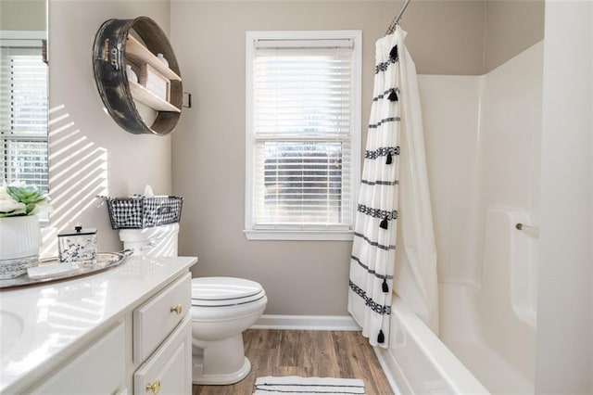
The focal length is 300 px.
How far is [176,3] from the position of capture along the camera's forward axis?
84.4 inches

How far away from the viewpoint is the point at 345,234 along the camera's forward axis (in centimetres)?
216

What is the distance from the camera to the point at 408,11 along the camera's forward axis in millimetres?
2135

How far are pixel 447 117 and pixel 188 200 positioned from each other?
6.41 feet

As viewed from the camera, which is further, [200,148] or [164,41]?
[200,148]

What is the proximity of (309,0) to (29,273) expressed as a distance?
2.22m

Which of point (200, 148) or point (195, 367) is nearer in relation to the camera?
point (195, 367)

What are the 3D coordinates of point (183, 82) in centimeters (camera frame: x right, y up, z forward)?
(-81, 83, 216)

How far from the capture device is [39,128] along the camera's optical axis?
108cm

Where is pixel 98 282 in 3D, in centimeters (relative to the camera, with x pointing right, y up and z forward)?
(-56, -24, 84)

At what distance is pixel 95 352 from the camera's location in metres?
0.60

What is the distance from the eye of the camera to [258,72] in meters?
2.16

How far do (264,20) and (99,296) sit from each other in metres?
2.07

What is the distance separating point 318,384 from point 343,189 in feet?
4.02

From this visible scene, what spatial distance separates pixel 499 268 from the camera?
1.82 metres

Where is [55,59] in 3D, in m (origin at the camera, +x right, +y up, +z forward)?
(-0.94, 0.53, 1.16)

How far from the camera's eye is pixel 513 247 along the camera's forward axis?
1722mm

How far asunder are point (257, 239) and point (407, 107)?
1333 millimetres

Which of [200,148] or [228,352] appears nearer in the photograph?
[228,352]

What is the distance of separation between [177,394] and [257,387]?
709 mm

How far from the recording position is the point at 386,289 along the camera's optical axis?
166 cm
